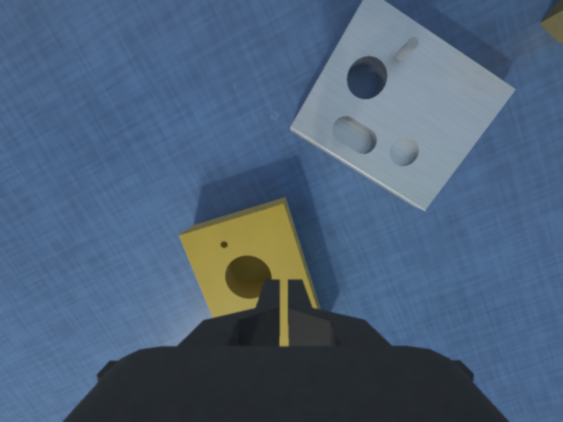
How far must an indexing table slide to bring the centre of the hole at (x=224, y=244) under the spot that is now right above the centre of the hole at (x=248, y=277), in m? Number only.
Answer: 0.03
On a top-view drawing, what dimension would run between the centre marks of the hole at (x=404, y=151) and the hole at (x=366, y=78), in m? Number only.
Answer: 0.06
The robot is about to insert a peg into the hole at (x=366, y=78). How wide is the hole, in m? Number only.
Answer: 0.03
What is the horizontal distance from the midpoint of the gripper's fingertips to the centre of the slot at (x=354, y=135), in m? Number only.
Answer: 0.10
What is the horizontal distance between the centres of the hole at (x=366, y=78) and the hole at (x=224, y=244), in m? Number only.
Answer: 0.15
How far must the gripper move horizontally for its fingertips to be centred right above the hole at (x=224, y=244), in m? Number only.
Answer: 0.05
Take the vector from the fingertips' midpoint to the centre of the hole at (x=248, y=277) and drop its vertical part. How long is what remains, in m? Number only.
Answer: 0.04
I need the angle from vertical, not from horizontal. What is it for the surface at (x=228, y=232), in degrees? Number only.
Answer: 90
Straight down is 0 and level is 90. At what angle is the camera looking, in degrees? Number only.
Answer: 12
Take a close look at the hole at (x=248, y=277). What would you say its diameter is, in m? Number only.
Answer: 0.04
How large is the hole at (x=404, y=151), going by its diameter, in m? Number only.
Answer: 0.02
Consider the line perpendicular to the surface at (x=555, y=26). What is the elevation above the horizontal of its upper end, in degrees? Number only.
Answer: 0
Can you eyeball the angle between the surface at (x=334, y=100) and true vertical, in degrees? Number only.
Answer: 90
